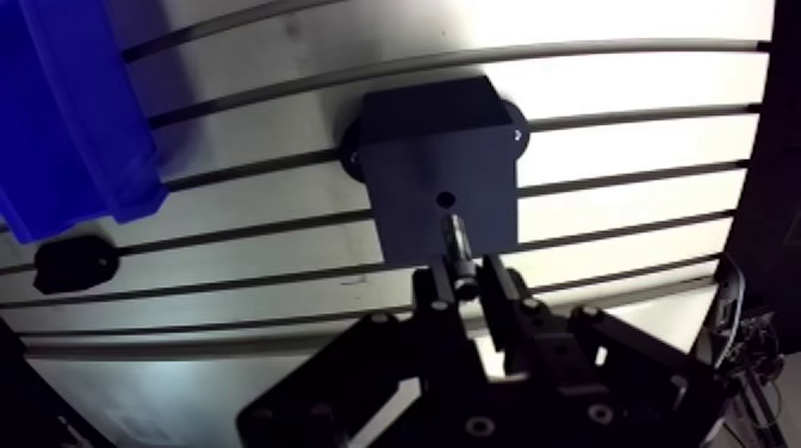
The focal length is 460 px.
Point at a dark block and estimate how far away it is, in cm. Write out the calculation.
Pixel: (435, 155)
Endpoints: (363, 183), (519, 159)
Span in pixels = √((519 - 363)² + (183 - 159)²) = 158 px
Actual span ≈ 7.6 cm
Distance from the camera = focal length · actual span / span in pixels = 460 · 7.6 / 158 = 22.1 cm
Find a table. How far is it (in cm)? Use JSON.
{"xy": [632, 73], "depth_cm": 24.9}
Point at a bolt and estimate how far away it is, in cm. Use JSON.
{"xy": [455, 238], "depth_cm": 18.9}
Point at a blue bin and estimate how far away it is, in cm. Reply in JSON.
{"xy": [61, 106], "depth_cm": 18.3}
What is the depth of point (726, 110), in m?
0.263
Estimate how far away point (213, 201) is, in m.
0.313
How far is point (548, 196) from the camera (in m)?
0.308
